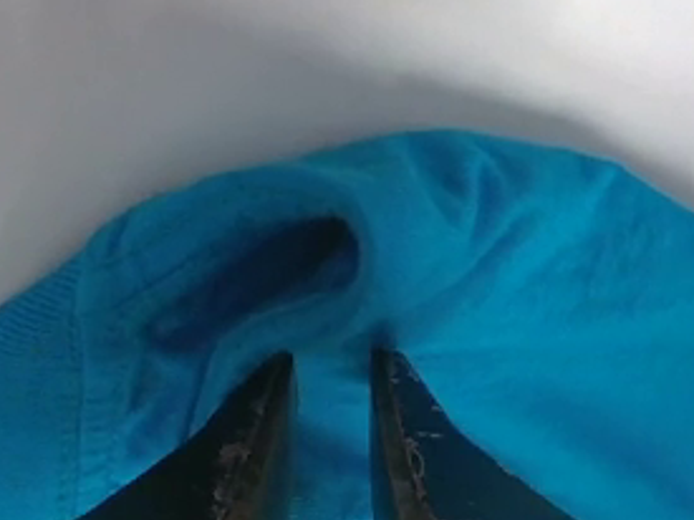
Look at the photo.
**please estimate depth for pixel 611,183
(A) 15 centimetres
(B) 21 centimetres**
A

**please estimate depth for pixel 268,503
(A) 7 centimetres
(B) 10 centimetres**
B

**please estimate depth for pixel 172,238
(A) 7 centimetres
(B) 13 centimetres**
B

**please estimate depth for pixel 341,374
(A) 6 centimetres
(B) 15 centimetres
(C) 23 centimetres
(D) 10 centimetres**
B

